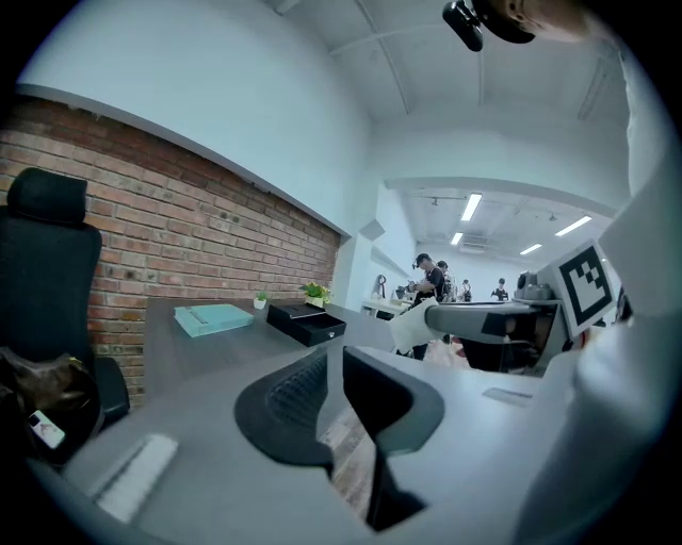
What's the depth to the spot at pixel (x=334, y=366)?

approximately 41.4 cm

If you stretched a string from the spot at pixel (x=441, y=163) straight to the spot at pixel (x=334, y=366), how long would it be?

approximately 189.6 cm

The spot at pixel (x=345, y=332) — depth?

approximately 71.5 cm

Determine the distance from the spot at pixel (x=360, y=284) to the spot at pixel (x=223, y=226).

approximately 140.5 cm

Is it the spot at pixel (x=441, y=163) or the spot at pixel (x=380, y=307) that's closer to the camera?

the spot at pixel (x=441, y=163)

